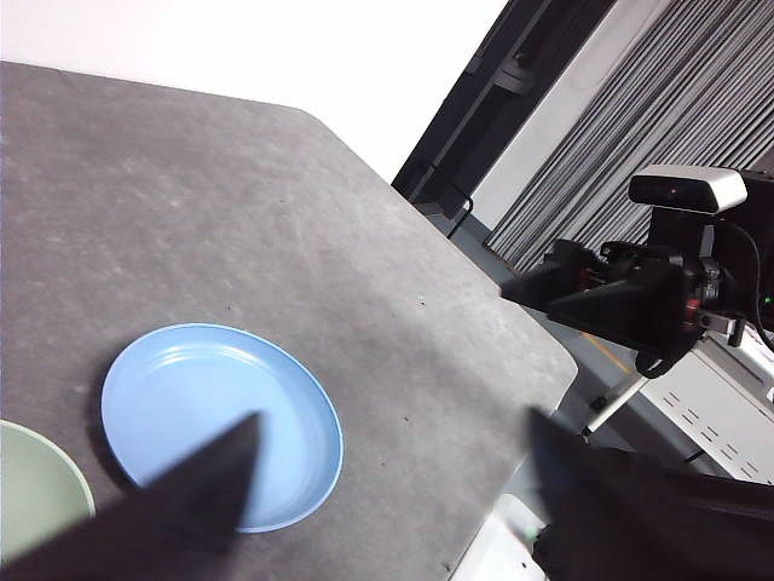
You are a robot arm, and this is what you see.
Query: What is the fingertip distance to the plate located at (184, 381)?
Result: ~39.4 cm
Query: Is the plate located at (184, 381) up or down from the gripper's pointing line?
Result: down
